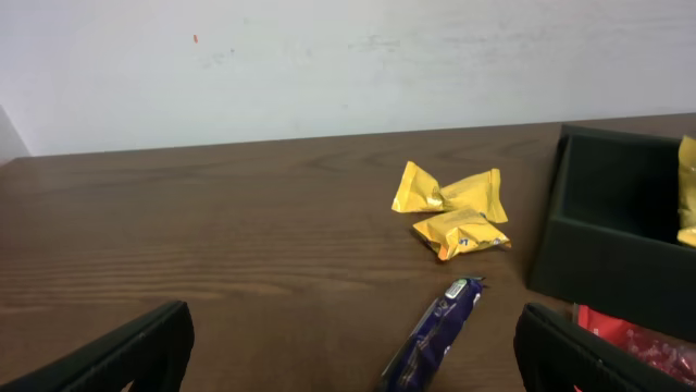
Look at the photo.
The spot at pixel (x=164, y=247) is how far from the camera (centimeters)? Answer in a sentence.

In camera coordinates, the spot at pixel (x=164, y=247) has a depth of 37.4 centimeters.

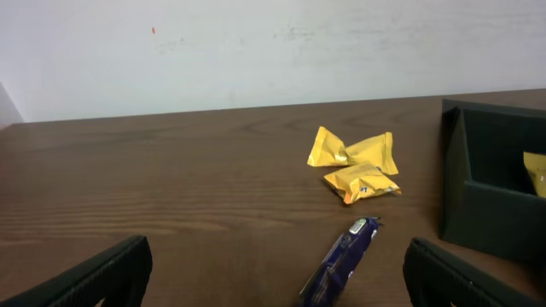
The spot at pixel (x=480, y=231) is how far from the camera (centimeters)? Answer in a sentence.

In camera coordinates, the spot at pixel (x=480, y=231) has a depth of 25.8 centimeters.

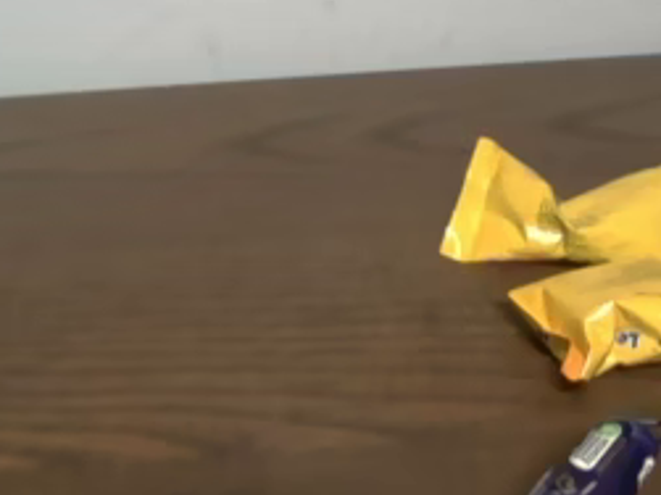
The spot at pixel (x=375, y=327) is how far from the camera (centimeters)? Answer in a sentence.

In camera coordinates, the spot at pixel (x=375, y=327) has a depth of 37.1 centimeters.

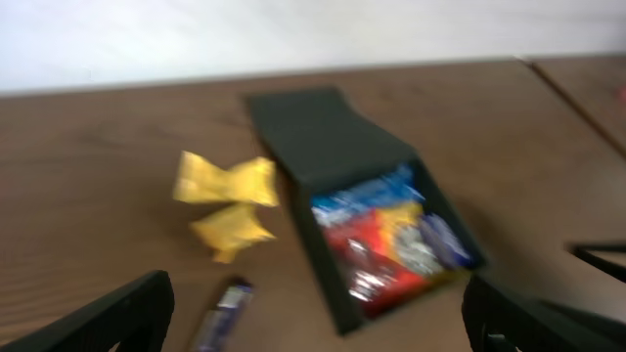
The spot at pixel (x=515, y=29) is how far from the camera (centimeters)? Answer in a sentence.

In camera coordinates, the spot at pixel (x=515, y=29) has a depth of 81.9 centimeters.

